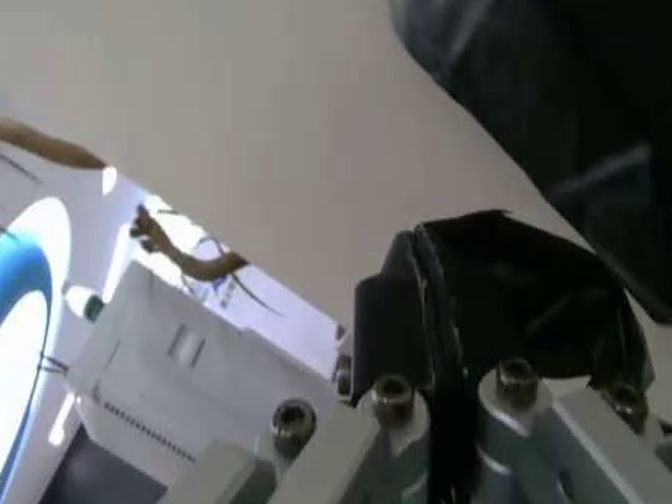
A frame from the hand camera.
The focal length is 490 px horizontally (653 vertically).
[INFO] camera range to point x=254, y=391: 138.2cm
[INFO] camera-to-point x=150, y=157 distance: 70.5cm
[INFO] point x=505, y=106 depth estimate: 37.2cm
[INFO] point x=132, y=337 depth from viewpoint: 132.8cm
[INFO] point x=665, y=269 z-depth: 33.4cm
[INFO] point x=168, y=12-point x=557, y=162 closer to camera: point x=557, y=162
